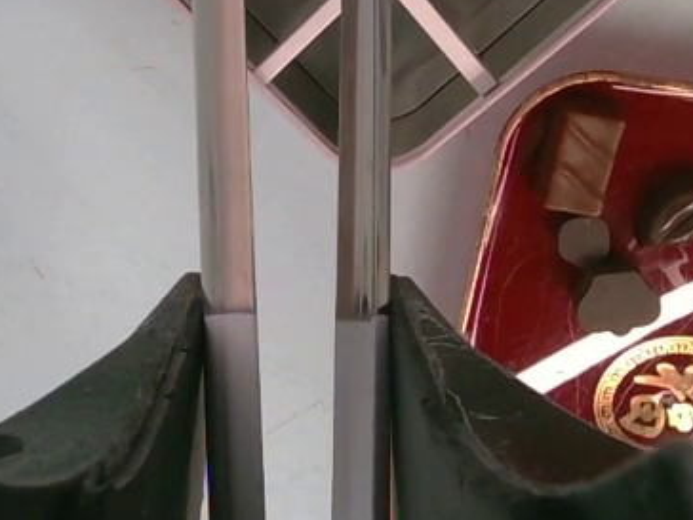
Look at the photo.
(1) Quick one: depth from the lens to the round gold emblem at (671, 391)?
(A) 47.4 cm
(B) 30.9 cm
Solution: (B)
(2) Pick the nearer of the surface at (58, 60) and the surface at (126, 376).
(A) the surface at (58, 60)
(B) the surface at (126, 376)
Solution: (B)
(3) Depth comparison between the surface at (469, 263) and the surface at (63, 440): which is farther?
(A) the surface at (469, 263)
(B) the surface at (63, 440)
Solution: (A)
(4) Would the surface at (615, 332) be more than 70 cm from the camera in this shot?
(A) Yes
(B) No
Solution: (B)
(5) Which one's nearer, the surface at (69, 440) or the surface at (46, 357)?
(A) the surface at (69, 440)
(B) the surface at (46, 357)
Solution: (A)
